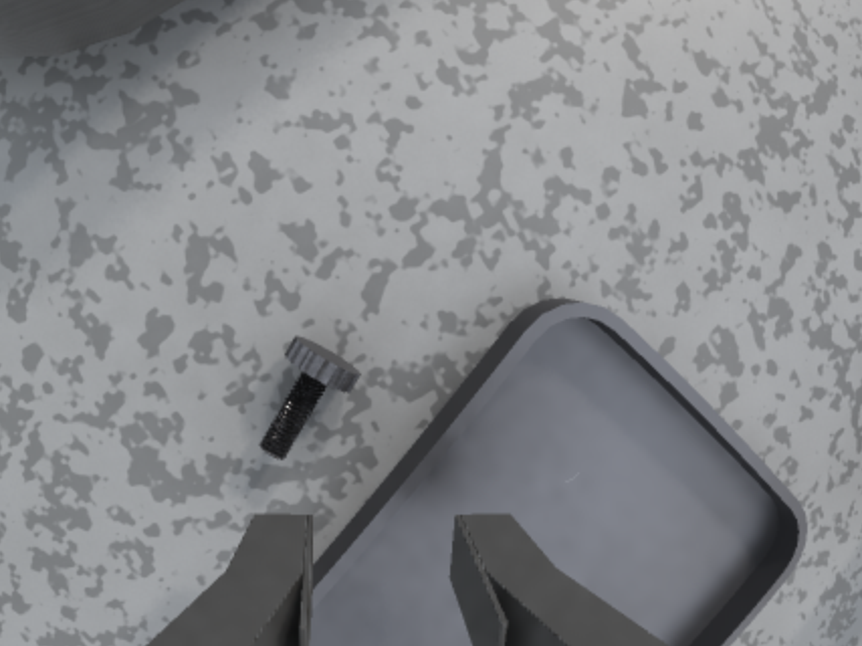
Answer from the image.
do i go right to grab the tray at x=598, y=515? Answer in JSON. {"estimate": true}
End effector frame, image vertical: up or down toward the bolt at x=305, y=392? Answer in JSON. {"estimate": "up"}
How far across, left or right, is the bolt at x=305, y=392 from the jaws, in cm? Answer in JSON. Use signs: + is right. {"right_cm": -1.4}
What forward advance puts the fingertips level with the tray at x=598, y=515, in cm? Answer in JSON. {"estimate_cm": 2.1}
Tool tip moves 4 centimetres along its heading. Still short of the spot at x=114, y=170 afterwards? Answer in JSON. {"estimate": false}
